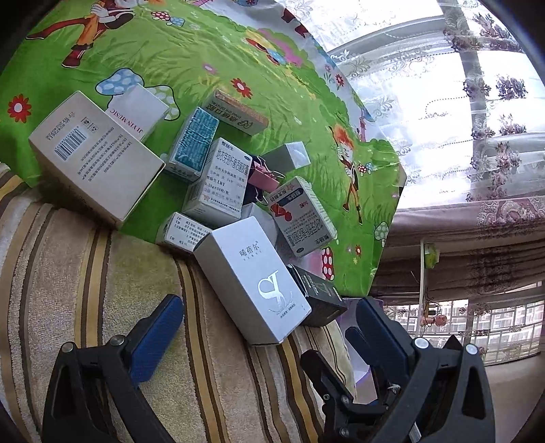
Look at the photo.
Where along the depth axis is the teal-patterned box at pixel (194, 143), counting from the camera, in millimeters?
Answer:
around 162 millimeters
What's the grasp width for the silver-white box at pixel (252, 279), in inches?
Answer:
around 2.1 inches
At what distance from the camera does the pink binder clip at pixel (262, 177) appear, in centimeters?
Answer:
around 19.4 centimeters
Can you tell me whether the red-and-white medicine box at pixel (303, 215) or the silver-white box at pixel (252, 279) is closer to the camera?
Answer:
the silver-white box
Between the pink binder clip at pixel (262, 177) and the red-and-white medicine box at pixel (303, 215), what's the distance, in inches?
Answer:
around 2.1 inches
